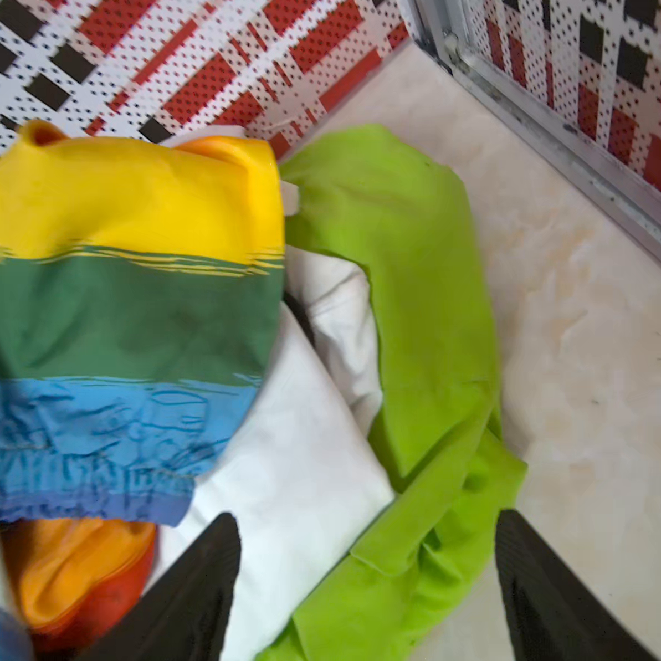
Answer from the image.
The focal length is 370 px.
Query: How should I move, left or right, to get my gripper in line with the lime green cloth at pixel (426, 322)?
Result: Right, no doubt.
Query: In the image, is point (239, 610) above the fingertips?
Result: No.
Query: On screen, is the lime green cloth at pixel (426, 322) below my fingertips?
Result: No.
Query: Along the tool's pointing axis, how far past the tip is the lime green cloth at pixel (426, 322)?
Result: 101 millimeters ahead.
